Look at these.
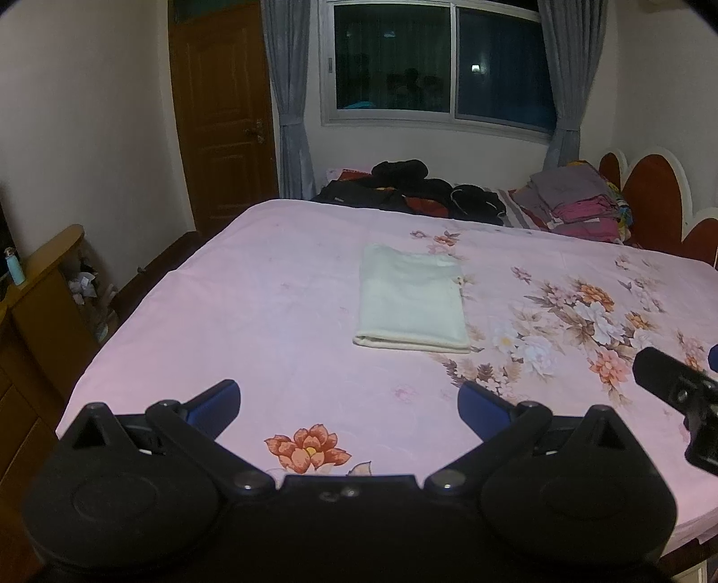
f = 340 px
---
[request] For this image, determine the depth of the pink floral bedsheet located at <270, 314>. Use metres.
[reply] 0.58
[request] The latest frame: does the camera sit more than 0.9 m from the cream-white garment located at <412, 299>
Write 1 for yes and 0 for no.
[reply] 0
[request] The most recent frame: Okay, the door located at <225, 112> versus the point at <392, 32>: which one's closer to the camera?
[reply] point at <392, 32>
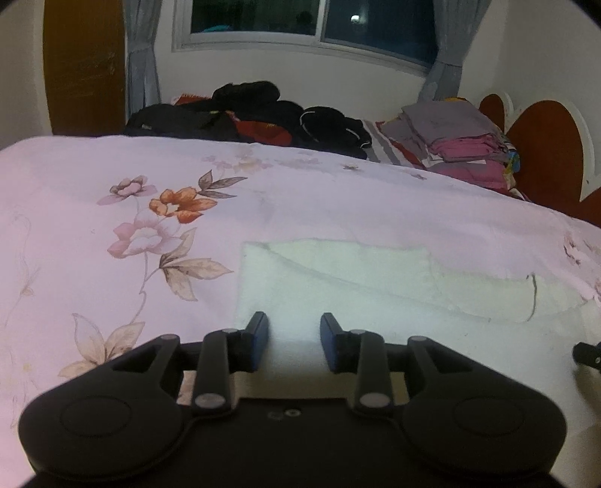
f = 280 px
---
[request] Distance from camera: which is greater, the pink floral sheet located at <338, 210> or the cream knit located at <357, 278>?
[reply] pink floral sheet
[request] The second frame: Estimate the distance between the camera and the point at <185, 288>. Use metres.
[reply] 0.17
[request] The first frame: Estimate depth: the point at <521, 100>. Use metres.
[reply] 1.77
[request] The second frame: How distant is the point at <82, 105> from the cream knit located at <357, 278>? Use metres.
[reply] 2.29
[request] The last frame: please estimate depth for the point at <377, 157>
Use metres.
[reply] 1.10
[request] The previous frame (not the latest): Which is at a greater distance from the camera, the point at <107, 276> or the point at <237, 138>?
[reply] point at <237, 138>
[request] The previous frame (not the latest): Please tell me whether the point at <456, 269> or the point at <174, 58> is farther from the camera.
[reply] point at <174, 58>
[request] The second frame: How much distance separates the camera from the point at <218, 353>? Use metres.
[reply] 0.09
